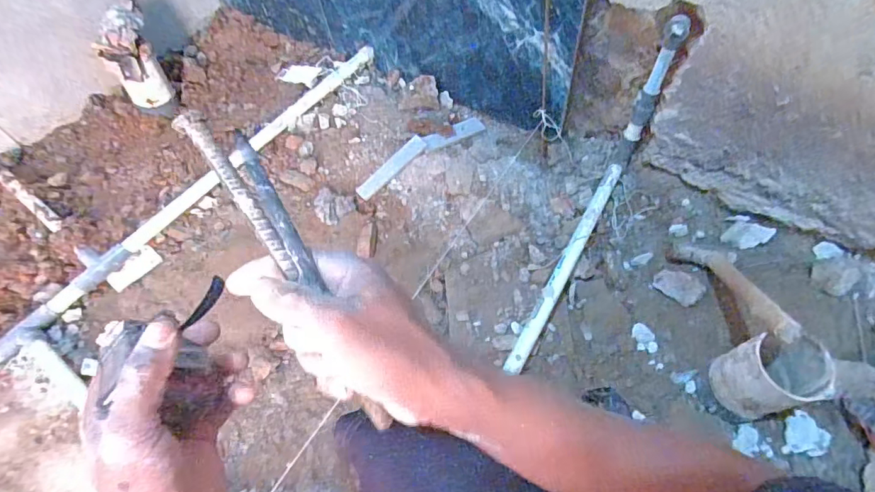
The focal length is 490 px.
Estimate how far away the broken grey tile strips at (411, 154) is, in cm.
102.0
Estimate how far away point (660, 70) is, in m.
0.792
